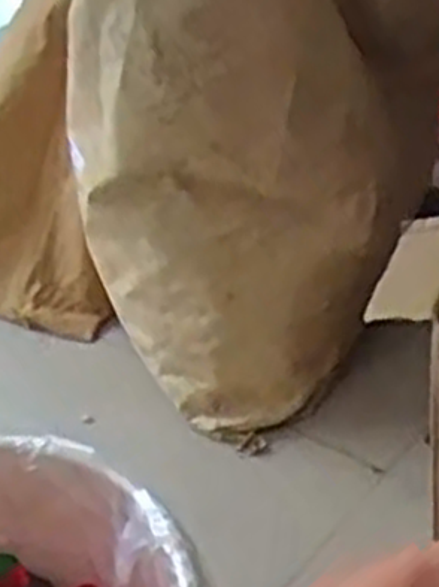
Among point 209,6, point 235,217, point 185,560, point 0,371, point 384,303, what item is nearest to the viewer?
point 185,560

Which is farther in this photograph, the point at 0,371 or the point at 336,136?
the point at 0,371

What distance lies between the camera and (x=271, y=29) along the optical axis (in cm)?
99.7

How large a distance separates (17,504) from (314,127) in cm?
53.0

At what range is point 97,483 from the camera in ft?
2.031

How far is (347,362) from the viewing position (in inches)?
43.48

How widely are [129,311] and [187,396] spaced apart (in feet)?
0.362

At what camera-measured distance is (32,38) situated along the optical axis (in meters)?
1.341

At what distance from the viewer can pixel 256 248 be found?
1080 millimetres

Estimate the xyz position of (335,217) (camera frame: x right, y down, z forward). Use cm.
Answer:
(11.6, -7.7, 109.0)

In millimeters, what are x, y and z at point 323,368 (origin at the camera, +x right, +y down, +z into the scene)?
(105, 75, 1103)

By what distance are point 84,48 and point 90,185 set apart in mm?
152

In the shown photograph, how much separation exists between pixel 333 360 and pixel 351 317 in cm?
4.7

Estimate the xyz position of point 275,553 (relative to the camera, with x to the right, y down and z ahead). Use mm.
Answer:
(52, 234, 1008)

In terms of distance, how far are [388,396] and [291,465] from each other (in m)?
0.118

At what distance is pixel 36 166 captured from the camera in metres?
1.335

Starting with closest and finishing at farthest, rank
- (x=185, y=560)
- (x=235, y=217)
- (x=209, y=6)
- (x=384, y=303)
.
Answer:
(x=185, y=560)
(x=384, y=303)
(x=209, y=6)
(x=235, y=217)

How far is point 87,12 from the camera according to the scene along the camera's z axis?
1.007m

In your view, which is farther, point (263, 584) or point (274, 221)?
point (274, 221)

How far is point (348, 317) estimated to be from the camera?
1.103 meters

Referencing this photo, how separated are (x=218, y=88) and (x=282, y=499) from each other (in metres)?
0.392

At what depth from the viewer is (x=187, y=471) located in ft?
3.611
